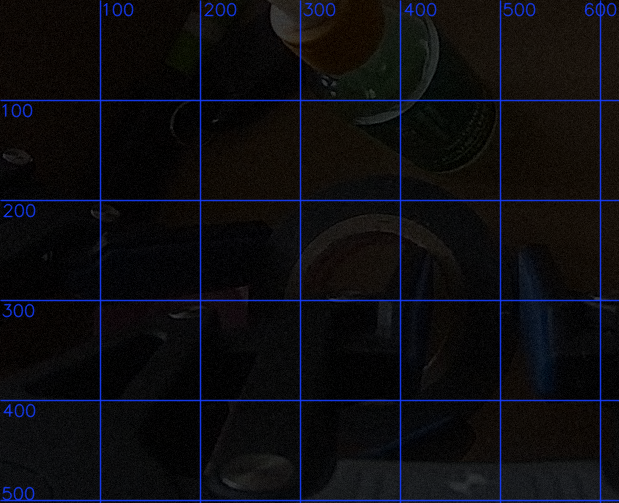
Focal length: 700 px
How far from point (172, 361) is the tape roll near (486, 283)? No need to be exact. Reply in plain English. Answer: The distance of the tape roll near (486, 283) from point (172, 361) is about 3 in.
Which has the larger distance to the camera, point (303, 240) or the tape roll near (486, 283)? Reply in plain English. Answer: Given point (303, 240) and the tape roll near (486, 283), the farther one from the lens is point (303, 240).
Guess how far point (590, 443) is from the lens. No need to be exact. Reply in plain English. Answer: Point (590, 443) appears at a camera distance of 7 in.
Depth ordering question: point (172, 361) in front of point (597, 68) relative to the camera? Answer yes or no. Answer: Yes.
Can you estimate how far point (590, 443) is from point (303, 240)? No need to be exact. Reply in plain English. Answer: The direct distance between point (303, 240) and point (590, 443) works out to 4 in.
